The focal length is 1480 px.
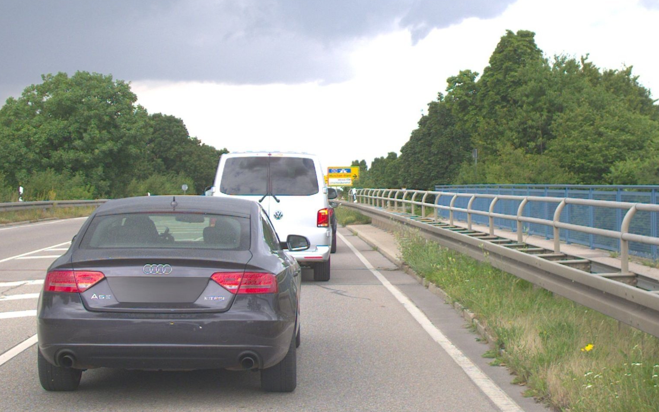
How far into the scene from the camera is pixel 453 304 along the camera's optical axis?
18562 millimetres

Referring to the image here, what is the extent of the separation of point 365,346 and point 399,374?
6.52 ft

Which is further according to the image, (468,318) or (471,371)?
(468,318)

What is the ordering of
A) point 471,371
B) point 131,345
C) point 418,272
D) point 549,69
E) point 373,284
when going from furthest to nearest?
point 549,69 → point 418,272 → point 373,284 → point 471,371 → point 131,345

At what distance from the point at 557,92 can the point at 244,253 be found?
4879 cm

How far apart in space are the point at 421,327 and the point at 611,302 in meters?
3.97

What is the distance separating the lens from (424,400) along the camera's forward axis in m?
10.4

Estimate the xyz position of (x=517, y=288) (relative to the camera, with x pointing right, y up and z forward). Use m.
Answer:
(2.08, -0.91, 16.49)

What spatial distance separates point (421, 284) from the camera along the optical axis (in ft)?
71.5

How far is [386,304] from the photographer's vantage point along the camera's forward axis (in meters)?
18.5

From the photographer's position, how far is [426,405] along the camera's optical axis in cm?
1019

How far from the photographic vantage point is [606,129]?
54.0 meters

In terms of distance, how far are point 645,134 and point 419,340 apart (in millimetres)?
43478

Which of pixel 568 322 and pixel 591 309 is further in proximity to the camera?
pixel 591 309

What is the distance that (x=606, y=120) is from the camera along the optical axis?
55.8 meters

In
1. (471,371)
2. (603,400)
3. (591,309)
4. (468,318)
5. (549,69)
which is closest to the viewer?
(603,400)

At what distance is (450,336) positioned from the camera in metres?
14.7

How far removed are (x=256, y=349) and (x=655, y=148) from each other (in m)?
46.7

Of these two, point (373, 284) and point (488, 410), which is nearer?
point (488, 410)

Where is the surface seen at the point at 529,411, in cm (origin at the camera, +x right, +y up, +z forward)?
(134, -136, 993)

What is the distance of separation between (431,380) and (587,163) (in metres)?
42.5

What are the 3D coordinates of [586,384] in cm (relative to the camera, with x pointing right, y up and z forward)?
(164, -114, 951)

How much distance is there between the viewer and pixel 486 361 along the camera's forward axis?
1273cm
